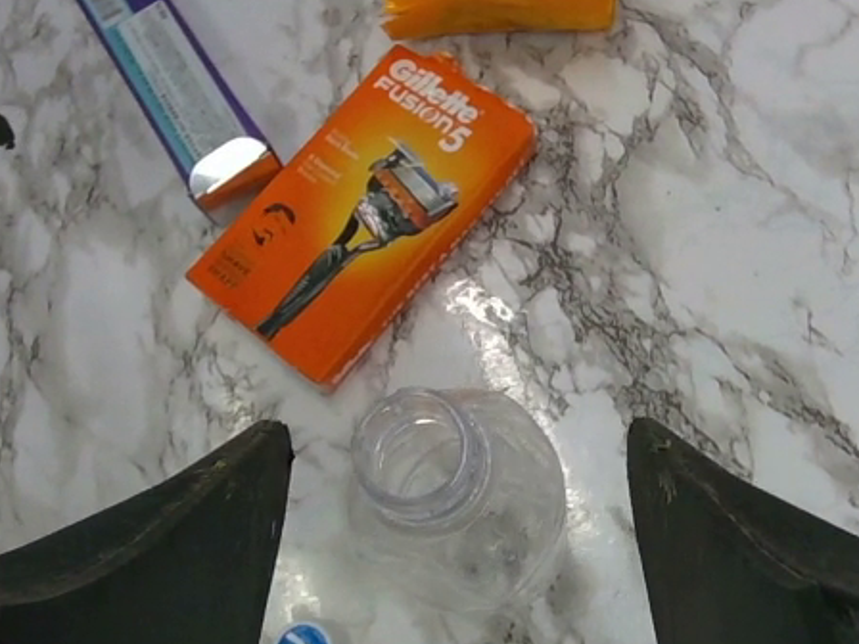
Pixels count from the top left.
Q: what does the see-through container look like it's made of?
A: it looks like it's made of clear plastic.
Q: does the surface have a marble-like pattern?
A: yes, it's whitish with dark grey veins running across it.
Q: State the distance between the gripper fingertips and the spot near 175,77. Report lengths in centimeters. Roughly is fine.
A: Approx. 35 cm
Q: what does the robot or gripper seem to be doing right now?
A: it seems to be reaching for the clear bottle between its fingers.
